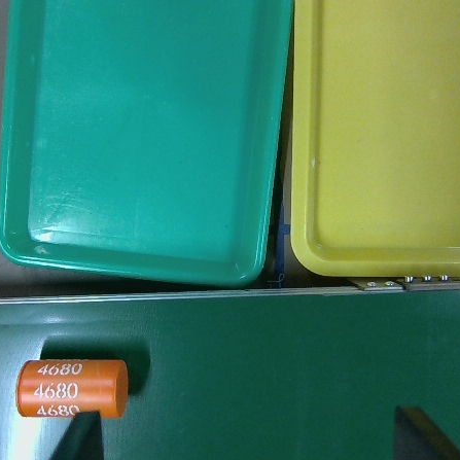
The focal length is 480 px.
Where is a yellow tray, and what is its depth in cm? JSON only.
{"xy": [414, 170], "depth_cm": 44.8}
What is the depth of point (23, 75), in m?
0.442
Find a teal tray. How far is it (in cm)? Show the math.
Position in the image: (141, 105)
Edge pixels: (2, 125), (276, 144)
Span in the image = sqrt((276 - 2)**2 + (144 - 125)**2) = 275 px
Physical span ~ 25.1 cm
Depth = focal length * physical span / span in the image = 480 * 25.1 / 275 = 43.8 cm
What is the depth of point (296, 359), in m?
0.401
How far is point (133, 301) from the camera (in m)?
0.403
